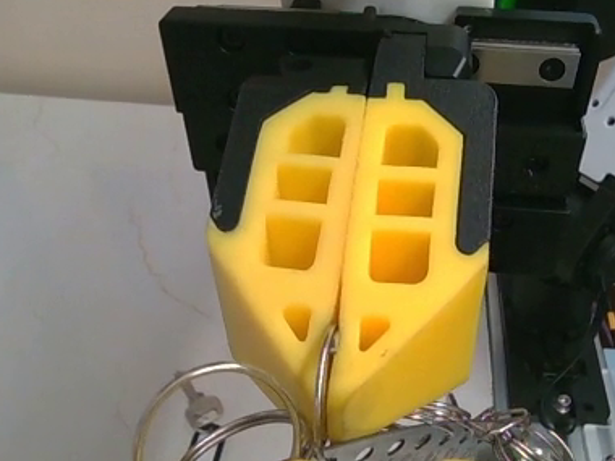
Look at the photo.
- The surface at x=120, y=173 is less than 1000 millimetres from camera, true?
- Yes.
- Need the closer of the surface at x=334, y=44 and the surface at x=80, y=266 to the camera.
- The surface at x=334, y=44.
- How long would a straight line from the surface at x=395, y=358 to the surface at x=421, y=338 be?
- 6 millimetres.
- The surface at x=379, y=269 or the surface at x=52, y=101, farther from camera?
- The surface at x=52, y=101.
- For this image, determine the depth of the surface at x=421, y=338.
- 102 millimetres.
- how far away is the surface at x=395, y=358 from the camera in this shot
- 100 millimetres.
